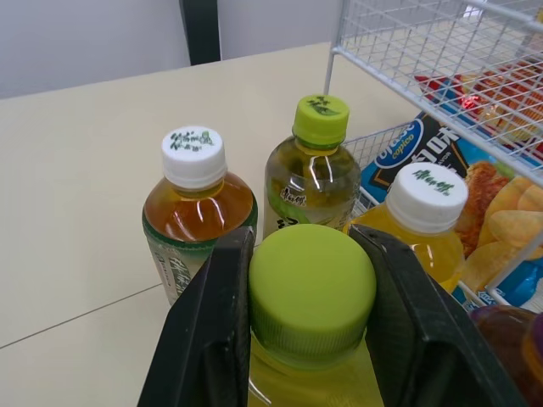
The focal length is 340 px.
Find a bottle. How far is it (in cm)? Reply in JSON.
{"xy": [200, 201], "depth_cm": 16.8}
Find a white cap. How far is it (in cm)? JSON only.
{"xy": [193, 148], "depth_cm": 15.4}
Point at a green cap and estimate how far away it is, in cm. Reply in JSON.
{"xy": [311, 275], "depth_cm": 7.8}
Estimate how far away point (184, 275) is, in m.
0.190
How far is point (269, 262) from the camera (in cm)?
8.1
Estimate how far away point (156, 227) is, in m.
0.171
